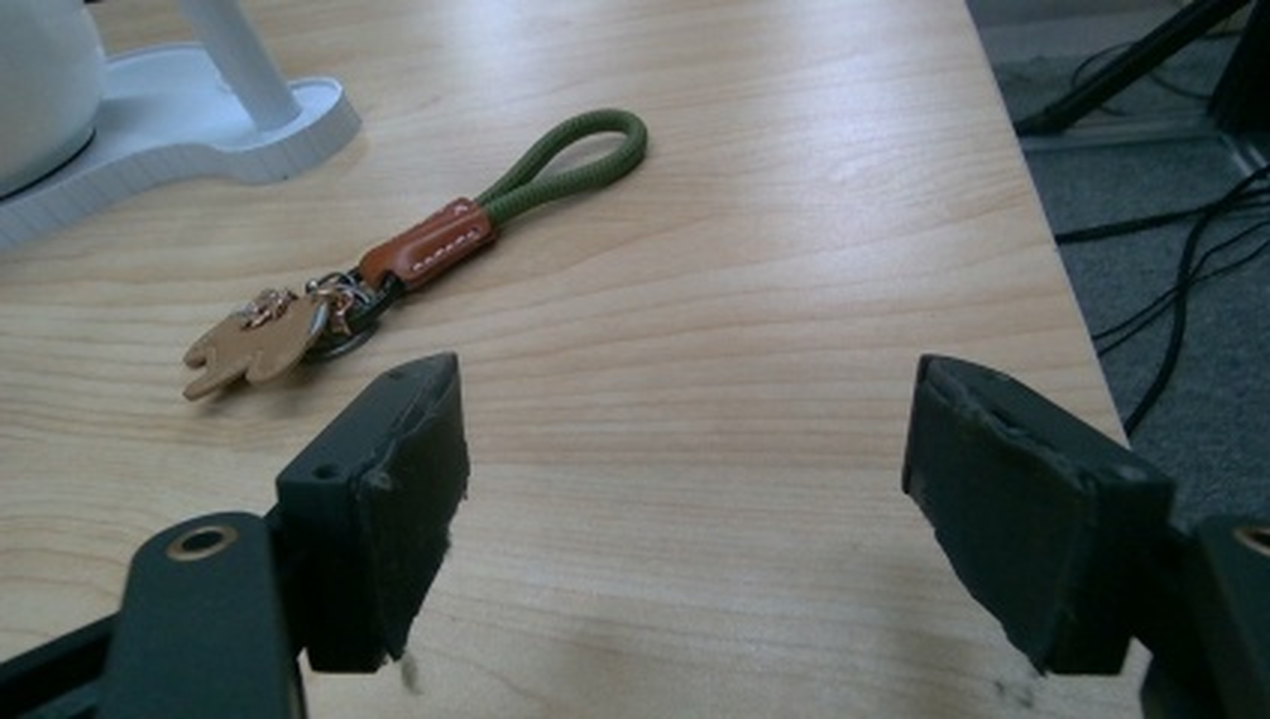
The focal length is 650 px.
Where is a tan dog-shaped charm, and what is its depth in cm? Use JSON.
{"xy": [262, 337], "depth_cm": 18.2}
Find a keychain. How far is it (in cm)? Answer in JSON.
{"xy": [316, 325], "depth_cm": 17.3}
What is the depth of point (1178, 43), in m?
1.060
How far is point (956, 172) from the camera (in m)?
0.184
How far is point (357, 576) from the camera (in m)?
0.067
